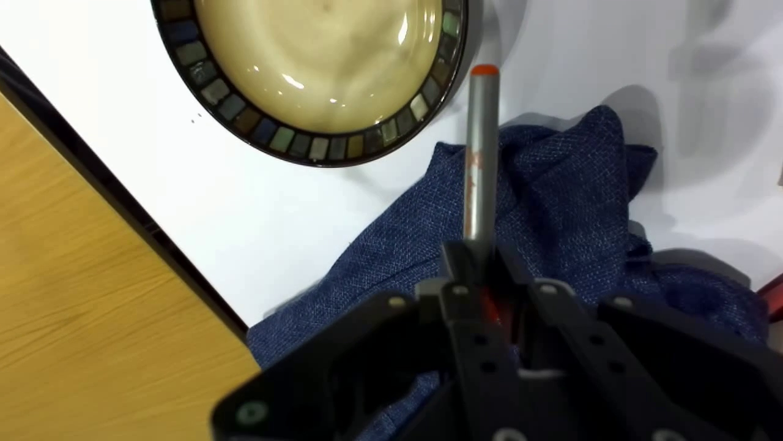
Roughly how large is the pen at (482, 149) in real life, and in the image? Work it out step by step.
True span ≈ 6.5 cm
Edge pixels: (476, 258), (487, 64)
Apparent span = √((487 − 476)² + (258 − 64)²) = 194 px
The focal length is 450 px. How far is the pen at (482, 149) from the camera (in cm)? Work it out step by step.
Distance = focal length × true span / apparent span = 450 × 6.5 / 194 = 15.1 cm
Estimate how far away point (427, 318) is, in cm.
12.3
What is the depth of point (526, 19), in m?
0.32
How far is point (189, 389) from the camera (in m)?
0.59
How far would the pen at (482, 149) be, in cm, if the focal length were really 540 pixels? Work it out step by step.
Distance = focal length × true span / apparent span = 540 × 6.5 / 194 = 18.1 cm
